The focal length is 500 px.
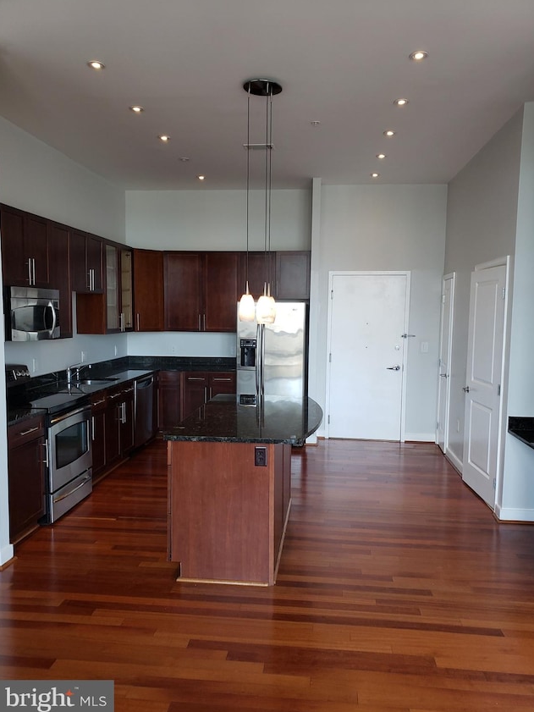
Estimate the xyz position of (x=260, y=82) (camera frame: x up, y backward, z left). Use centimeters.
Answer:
(183, -337, 5)

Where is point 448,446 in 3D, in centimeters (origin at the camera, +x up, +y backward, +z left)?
(-104, -572, -207)

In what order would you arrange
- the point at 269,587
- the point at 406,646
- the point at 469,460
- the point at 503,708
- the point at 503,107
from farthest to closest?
the point at 469,460
the point at 503,107
the point at 269,587
the point at 406,646
the point at 503,708

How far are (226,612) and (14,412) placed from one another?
6.65ft

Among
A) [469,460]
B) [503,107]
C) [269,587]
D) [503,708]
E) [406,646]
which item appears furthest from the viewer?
[469,460]

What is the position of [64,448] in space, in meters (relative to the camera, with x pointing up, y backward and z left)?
(-0.73, -3.97, 1.60)

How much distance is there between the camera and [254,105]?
3.75 meters

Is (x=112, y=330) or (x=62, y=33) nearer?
(x=62, y=33)

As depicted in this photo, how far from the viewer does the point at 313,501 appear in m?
4.31

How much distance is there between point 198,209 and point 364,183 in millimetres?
2138

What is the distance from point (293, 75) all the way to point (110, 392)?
3184mm

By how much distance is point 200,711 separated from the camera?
2032mm

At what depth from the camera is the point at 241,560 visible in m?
2.99

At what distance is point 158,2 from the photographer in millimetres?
2520

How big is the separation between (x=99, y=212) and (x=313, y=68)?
354 centimetres

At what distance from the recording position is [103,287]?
208 inches

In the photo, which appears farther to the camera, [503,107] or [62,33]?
[503,107]

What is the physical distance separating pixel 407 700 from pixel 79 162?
5409 millimetres

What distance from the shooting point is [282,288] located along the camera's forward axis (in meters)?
6.18

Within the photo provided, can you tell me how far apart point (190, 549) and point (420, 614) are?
135 centimetres

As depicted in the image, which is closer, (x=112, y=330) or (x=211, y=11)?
(x=211, y=11)

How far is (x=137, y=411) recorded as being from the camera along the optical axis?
557 cm

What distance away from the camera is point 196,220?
657 centimetres
